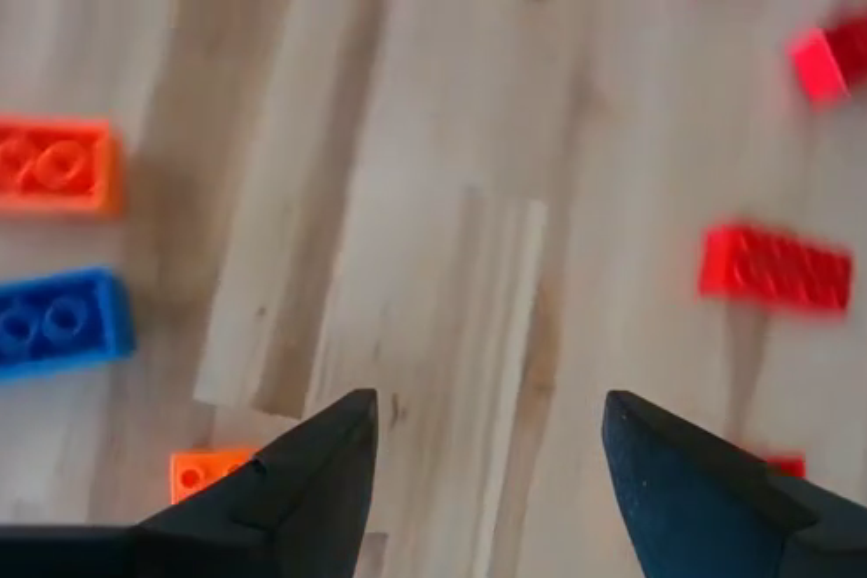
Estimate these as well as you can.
Would the red block at (778, 270) go between two walls 6.2 cm apart? Answer yes or no. -> yes
What's the overall length of the red block at (778, 270)? No need to be exact. -> 7 cm
Depth check: which is nearer the camera, the red block at (778, 270) or the orange block at (14, 165)? -> the orange block
what is distance of the blue block at (42, 324) to the camera
No need to be exact. -> 20 cm
